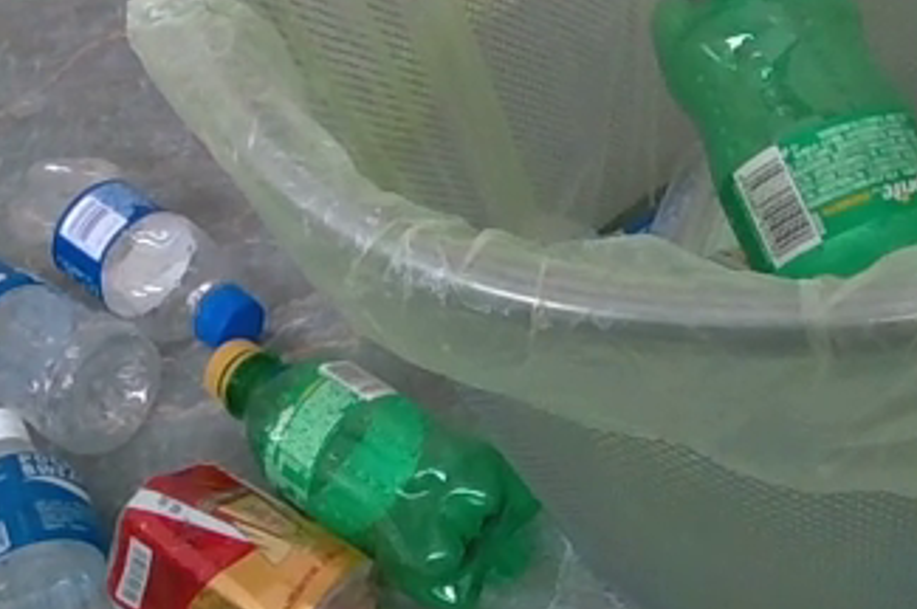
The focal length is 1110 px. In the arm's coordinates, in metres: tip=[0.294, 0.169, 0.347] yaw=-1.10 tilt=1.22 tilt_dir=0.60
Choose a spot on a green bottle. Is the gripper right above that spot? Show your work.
Green bottle: pixel (797, 105)
Going straight down, the gripper lands: below the image
Gap right in the image ≈ 0.067 m
Gap up in the image ≈ 0.184 m
Image right, in the arm's axes = (cos(yaw), sin(yaw)) = (cos(-1.10), sin(-1.10)) = (0.454, -0.891)
Image up, in the arm's axes = (-sin(yaw), cos(yaw)) = (0.891, 0.454)
Move = gap right × image right + gap up × image up = 0.067 × (0.454, -0.891) + 0.184 × (0.891, 0.454) = (0.194, 0.024) m
Goal = tip + move = (0.294, 0.169) + (0.194, 0.024) = (0.488, 0.193) m
Length of the move = √(0.194² + 0.024²) = 0.195 m
Lined up (within 0.02 m)? 0.195 ≥ 0.02, so no
